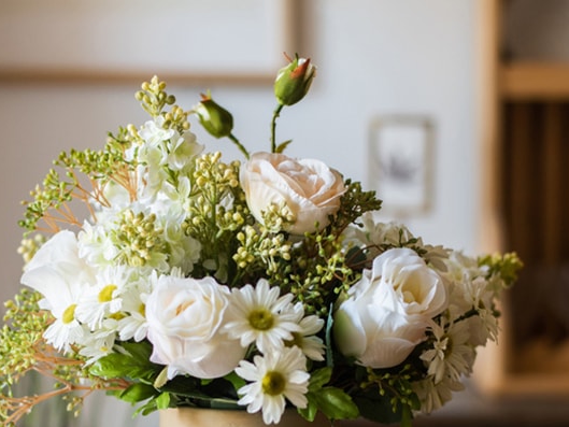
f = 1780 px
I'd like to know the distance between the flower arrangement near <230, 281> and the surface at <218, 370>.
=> I'd say 3.5in.
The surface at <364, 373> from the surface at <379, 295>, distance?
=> Around 2.8in, point to point.
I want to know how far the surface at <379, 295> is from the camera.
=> That's 43.8in.
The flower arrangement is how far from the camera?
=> About 46.4in.
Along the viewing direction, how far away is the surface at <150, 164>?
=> About 46.0in from the camera.
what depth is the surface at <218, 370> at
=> The depth is 43.9in.
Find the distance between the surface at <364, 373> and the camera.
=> Approximately 45.8in.
